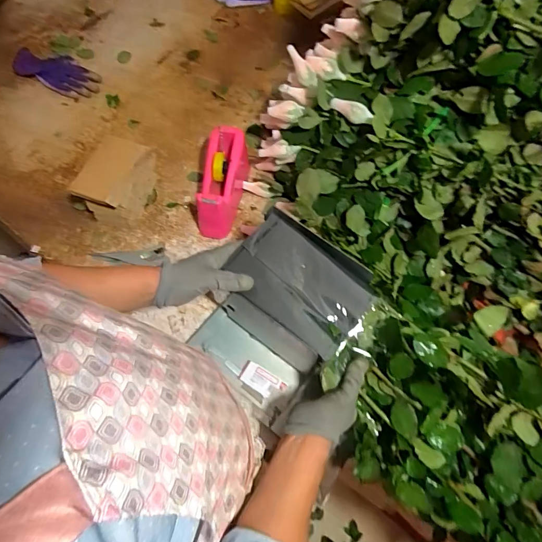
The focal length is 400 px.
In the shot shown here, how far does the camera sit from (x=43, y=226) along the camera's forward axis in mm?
789

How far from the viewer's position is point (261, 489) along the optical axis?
438 millimetres

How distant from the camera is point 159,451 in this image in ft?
0.89

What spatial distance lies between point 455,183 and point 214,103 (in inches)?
22.28

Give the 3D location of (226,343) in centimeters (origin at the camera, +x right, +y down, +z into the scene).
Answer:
(-7.7, 12.6, 69.4)

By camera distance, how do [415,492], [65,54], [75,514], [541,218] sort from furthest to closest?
[65,54] > [541,218] > [415,492] > [75,514]

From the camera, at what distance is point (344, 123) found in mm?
697

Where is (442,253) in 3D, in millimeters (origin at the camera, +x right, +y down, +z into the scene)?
(330, -33, 763)

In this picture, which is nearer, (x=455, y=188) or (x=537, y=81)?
(x=537, y=81)

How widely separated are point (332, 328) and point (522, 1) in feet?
1.74

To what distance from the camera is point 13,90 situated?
931 millimetres

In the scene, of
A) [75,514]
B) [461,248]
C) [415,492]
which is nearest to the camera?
[75,514]

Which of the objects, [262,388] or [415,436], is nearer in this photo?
[415,436]

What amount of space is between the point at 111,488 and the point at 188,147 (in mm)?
772

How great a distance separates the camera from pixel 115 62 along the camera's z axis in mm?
994

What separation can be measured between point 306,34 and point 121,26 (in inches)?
18.82

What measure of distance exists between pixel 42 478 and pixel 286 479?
0.31 meters

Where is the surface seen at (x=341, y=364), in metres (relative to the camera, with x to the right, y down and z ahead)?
(0.101, 0.134, 0.571)

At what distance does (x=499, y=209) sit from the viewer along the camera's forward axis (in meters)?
0.69

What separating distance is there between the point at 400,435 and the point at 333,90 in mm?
590

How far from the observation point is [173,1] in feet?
3.55

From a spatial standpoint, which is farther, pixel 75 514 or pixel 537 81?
pixel 537 81

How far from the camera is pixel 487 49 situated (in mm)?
583
